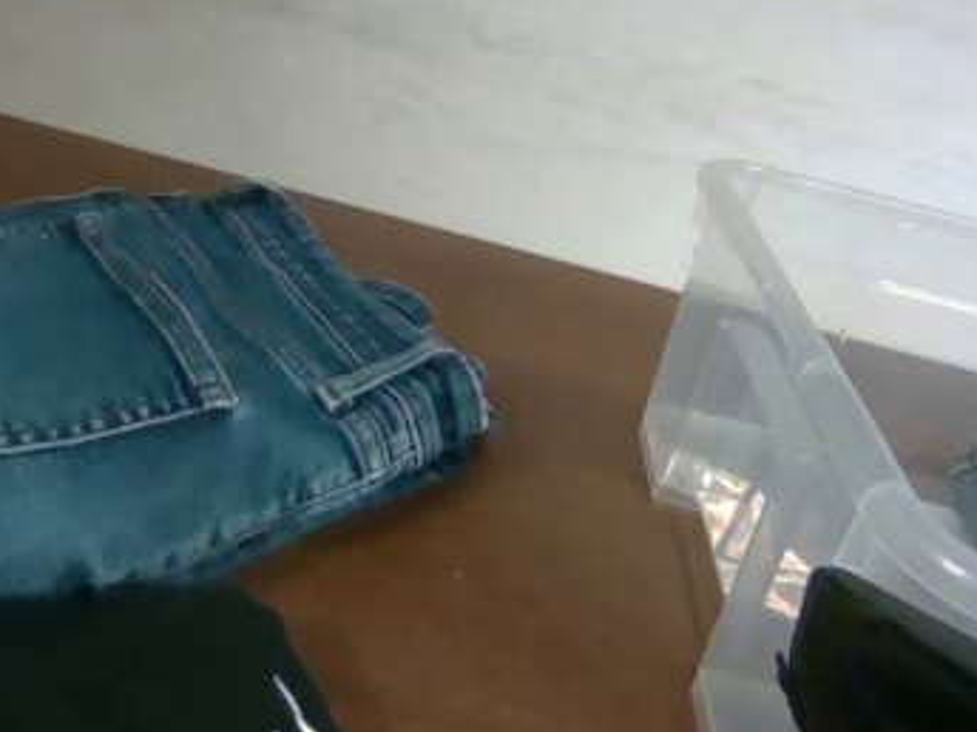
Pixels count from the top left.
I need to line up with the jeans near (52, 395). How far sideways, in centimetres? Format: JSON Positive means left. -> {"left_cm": 10.2}
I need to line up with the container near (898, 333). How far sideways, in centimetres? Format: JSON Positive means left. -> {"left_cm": -25.2}
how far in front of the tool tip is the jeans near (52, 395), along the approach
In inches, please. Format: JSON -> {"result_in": 7.6}
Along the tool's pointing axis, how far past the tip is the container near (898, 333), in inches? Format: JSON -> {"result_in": 12.0}
